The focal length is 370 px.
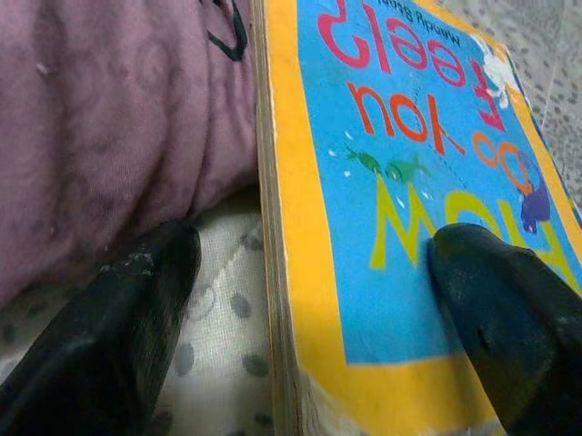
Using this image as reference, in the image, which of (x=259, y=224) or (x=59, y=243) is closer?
(x=59, y=243)

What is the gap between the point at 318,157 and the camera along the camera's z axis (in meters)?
0.102

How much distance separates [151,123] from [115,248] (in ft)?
0.092

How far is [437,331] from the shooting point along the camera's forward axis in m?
0.095

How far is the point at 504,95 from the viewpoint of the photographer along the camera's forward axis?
18.5 cm

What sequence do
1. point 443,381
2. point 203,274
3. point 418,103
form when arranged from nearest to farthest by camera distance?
point 443,381
point 203,274
point 418,103

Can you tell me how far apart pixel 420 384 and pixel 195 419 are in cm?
5.7

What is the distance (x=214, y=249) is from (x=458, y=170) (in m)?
0.091

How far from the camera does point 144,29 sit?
83 mm

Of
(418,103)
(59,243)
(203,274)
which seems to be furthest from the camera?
(418,103)

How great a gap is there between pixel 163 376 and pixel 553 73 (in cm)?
28.6

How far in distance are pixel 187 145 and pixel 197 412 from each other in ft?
0.222

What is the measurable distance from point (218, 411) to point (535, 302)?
0.078 metres

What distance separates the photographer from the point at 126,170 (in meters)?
0.075

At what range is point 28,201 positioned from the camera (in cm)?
6.2

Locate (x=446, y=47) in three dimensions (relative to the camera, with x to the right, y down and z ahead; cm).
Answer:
(7.3, -7.9, 17.2)

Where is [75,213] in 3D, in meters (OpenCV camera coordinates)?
(-0.040, 0.000, 0.069)

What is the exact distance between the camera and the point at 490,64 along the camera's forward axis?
0.633ft

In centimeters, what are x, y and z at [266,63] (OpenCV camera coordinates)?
(-0.7, -4.5, 10.7)

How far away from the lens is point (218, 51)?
9.8cm

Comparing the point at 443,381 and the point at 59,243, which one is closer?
the point at 59,243

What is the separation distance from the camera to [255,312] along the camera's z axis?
4.21 inches

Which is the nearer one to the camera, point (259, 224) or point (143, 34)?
point (143, 34)
